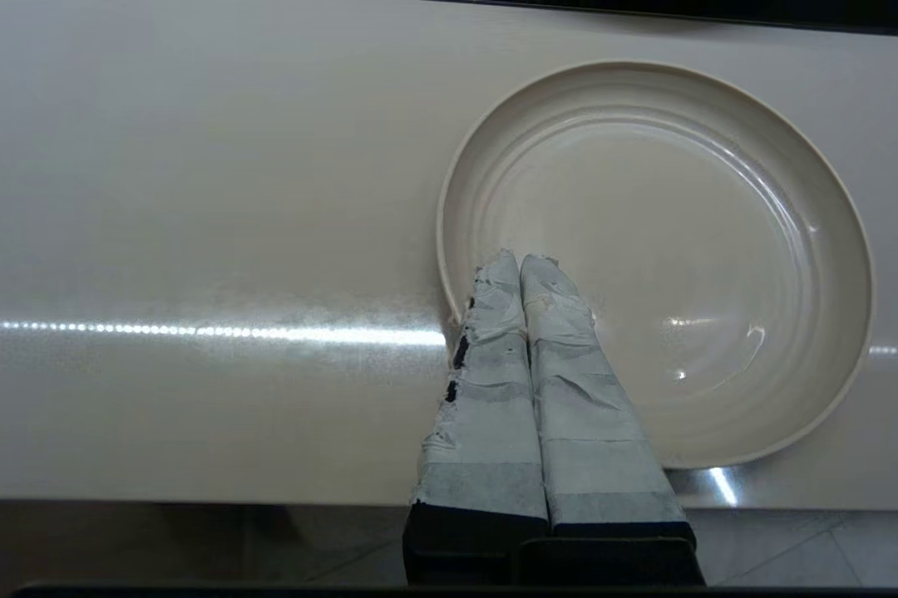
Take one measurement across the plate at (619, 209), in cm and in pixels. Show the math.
True span ≈ 20.9 cm
Opposite edges: (494, 110), (846, 390)
Span in the image = √((846 − 494)² + (390 − 110)²) = 450 px
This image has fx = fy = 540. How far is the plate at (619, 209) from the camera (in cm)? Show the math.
Distance from the camera = focal length × true span ÷ span in the image = 540 × 20.9 ÷ 450 = 25.1 cm
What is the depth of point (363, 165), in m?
0.27
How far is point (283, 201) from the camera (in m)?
0.26
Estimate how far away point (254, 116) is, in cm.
27.5
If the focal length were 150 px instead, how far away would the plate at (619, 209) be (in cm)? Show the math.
Distance from the camera = focal length × true span ÷ span in the image = 150 × 20.9 ÷ 450 = 7.0 cm
